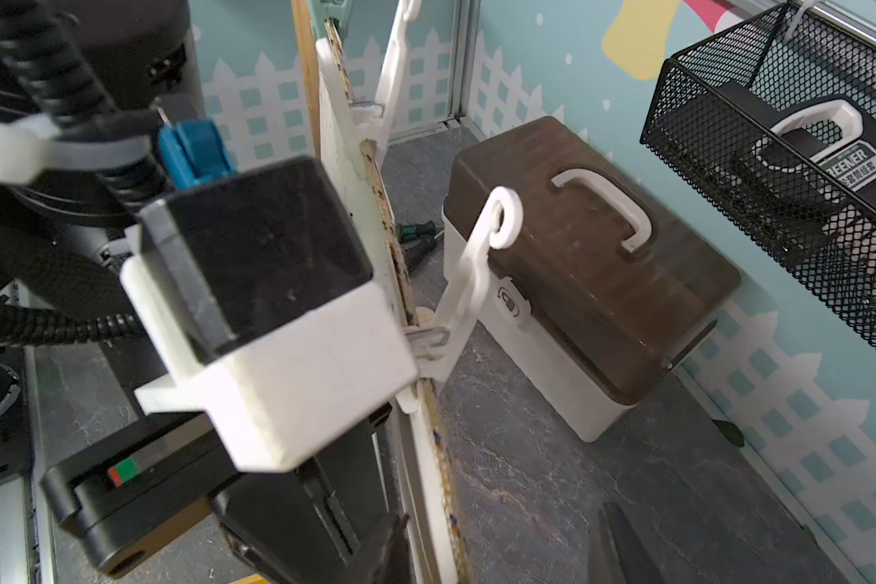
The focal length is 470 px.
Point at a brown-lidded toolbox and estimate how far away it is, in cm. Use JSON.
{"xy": [612, 285], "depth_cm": 47.0}
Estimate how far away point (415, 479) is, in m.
0.15
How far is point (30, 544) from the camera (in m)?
0.45
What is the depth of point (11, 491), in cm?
47.5
